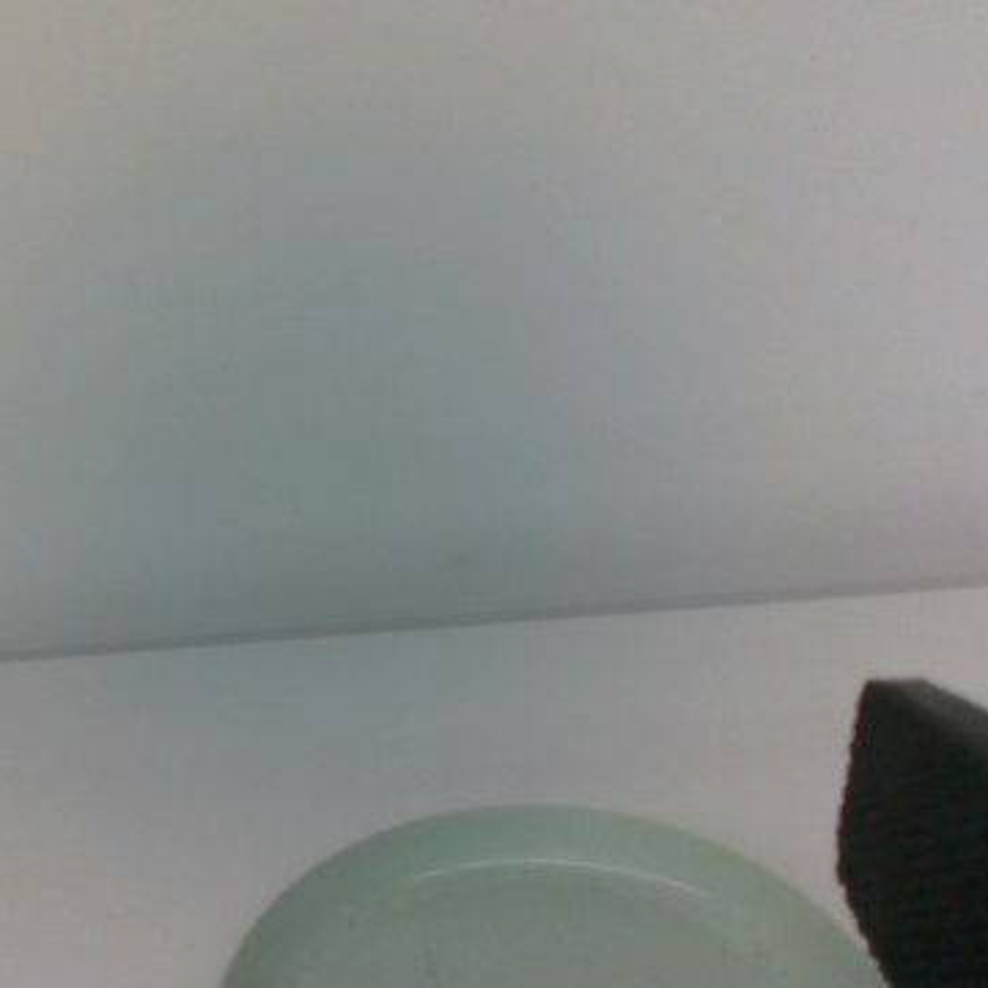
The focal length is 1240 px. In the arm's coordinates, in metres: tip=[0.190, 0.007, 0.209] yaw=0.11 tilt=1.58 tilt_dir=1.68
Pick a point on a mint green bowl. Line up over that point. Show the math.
Mint green bowl: pixel (553, 901)
Spot straight below the gripper: below the image
Gap right in the image ≈ 0.062 m
Gap up in the image ≈ 0.226 m
Image right, in the arm's axes = (cos(yaw), sin(yaw)) = (cos(0.11), sin(0.11)) = (0.994, 0.110)
Image up, in the arm's axes = (-sin(yaw), cos(yaw)) = (-0.110, 0.994)
Move = gap right · image right + gap up · image up = 0.062 · (0.994, 0.110) + 0.226 · (-0.110, 0.994) = (0.037, 0.231) m
Target = tip + move = (0.190, 0.007) + (0.037, 0.231) = (0.227, 0.238) m
Length of the move = √(0.037² + 0.231²) = 0.234 m
Lined up before moving (within 0.02 m)? 0.234 ≥ 0.02, so no
